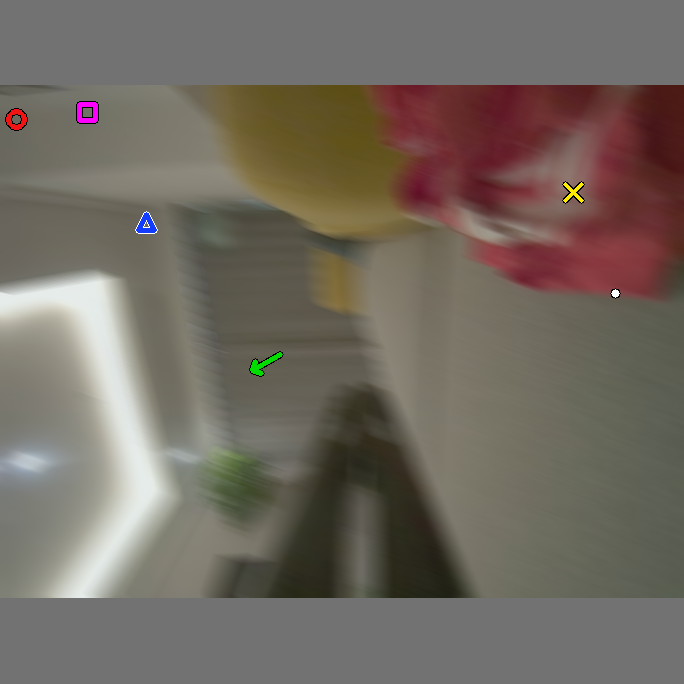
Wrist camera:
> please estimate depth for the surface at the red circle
1.71 metres
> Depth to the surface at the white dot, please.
0.13 metres
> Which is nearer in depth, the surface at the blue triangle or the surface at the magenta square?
the surface at the magenta square
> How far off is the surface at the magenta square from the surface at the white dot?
2.28 metres
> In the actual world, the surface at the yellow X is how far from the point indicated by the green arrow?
4.17 metres
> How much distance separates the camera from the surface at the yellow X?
0.13 metres
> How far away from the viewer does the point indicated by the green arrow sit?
4.13 metres
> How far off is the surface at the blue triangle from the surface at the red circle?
1.96 metres
